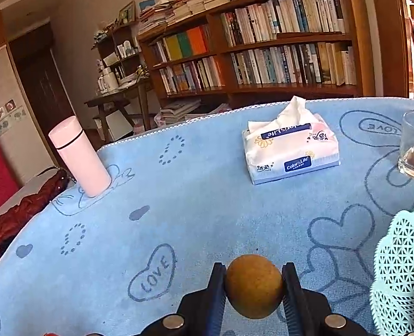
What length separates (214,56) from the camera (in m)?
1.598

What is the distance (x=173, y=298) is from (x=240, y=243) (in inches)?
3.78

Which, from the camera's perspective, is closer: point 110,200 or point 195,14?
point 110,200

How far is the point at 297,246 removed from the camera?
0.841ft

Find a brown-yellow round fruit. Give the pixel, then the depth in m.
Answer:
[254,285], 0.099 m

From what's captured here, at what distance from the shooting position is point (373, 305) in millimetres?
129

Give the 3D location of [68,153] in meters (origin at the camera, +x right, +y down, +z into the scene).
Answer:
(-0.262, -0.034, 0.461)

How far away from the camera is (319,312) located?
0.238 ft

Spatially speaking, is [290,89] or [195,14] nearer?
[290,89]

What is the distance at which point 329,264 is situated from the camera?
224mm

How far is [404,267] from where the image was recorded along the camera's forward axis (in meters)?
0.169

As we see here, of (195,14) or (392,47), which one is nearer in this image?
(392,47)

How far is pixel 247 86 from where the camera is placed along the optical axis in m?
1.546

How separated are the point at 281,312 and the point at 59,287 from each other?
30.3 cm

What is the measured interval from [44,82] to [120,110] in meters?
2.480

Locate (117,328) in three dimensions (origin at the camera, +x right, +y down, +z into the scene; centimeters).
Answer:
(-10.4, 16.6, 24.1)

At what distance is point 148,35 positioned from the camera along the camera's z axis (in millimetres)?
1828

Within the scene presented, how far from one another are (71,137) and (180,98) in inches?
71.25
